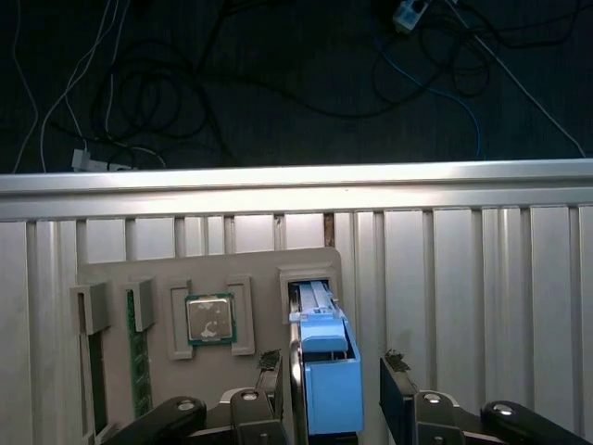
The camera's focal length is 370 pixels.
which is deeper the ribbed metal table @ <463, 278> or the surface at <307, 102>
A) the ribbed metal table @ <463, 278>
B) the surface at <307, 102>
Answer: B)
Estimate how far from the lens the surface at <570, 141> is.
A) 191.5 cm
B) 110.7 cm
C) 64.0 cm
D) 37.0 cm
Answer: B)
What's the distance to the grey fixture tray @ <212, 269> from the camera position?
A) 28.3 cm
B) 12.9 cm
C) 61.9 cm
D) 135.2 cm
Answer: A)
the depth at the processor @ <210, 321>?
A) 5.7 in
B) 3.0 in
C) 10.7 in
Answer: C)
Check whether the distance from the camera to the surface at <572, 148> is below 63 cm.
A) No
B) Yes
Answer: A)
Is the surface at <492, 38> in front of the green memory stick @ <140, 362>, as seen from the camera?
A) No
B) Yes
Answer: A)
